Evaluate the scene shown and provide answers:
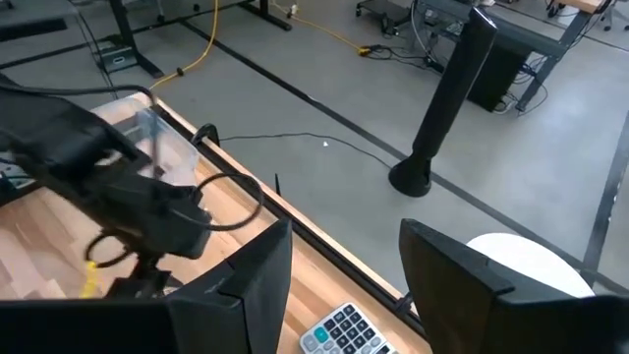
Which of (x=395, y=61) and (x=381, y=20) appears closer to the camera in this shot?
(x=395, y=61)

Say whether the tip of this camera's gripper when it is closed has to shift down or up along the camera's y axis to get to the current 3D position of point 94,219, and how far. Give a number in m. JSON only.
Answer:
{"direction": "down", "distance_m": 0.026}

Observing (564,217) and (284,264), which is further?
(564,217)

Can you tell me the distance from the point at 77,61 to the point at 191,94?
0.993 m

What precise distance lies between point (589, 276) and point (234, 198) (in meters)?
1.965

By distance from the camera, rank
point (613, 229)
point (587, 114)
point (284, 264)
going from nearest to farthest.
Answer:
point (284, 264)
point (613, 229)
point (587, 114)

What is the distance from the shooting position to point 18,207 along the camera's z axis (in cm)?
63.4

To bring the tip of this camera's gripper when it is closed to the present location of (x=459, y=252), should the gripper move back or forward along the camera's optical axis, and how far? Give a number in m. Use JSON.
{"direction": "back", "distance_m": 0.030}

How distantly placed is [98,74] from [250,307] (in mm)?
2980

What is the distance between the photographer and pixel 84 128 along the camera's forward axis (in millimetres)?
304

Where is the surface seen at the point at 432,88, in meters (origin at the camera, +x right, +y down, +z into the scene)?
(0.994, -0.782, 2.813)

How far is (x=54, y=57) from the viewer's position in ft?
8.134

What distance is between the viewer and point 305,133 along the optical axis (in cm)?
222.5

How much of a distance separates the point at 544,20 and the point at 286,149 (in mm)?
3026

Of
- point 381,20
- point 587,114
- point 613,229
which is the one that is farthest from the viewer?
point 381,20

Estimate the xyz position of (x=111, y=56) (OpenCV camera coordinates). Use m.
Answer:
(-1.611, -0.935, 2.446)

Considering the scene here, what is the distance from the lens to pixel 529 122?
262.3 cm

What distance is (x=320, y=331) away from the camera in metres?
0.529

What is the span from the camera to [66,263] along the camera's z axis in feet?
1.872

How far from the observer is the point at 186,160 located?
2.366 ft

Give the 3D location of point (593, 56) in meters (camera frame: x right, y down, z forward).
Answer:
(3.127, -1.389, 3.638)

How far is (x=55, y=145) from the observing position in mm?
285

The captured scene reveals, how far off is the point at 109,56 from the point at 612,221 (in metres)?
3.688

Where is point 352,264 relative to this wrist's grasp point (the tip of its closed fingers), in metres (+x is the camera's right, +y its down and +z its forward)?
(0.052, 0.148, 0.511)

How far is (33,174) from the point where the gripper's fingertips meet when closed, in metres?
0.324

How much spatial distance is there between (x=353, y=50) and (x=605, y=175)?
2281 millimetres

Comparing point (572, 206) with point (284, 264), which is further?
point (572, 206)
